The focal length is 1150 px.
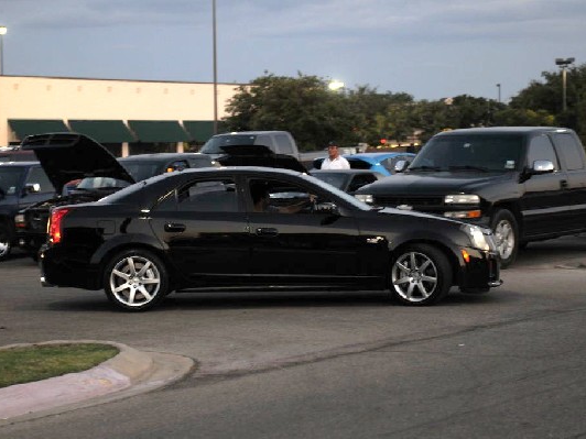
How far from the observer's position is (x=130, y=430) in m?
7.16

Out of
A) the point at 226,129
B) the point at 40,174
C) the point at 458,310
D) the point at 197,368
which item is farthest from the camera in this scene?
the point at 226,129

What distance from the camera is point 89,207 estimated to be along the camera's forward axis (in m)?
12.8

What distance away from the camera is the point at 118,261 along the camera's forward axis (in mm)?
12548

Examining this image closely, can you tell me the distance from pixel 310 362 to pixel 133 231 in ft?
12.7

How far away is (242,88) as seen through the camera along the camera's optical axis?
177ft

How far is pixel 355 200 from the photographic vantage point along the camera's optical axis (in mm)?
13037

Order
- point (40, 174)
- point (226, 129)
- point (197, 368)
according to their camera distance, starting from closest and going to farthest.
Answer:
point (197, 368) → point (40, 174) → point (226, 129)

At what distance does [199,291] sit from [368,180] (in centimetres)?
940

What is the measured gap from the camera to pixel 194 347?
10197 mm

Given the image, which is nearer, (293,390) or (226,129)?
(293,390)

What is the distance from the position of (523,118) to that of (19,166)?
120ft

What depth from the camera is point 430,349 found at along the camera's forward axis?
983 cm

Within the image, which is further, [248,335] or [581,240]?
[581,240]

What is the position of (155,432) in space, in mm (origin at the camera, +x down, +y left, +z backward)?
(1312, 842, -7080)

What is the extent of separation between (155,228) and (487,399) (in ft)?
18.5

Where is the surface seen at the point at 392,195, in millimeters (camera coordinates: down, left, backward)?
(-346, -1425, -16511)

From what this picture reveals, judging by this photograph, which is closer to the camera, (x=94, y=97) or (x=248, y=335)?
(x=248, y=335)

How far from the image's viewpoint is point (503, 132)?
702 inches

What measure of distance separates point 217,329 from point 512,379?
3604 mm

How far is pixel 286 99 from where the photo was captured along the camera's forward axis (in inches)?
2020

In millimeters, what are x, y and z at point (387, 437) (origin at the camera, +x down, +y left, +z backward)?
(1288, -556, -6821)

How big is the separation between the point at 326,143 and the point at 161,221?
40.1 m
